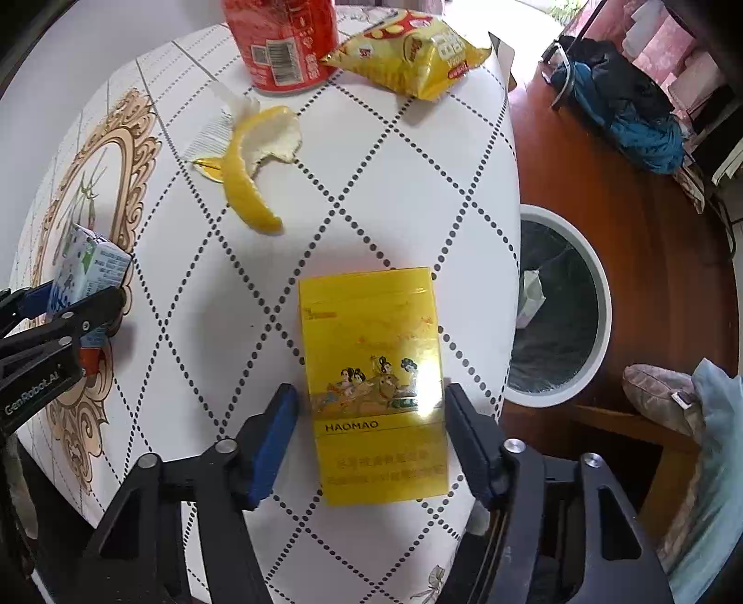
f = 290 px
Question: open gripper how much for the yellow box (centimeters)?
Answer: 5

Question: Depth estimate for the yellow box, please. Give it in centimeters.
Answer: 11

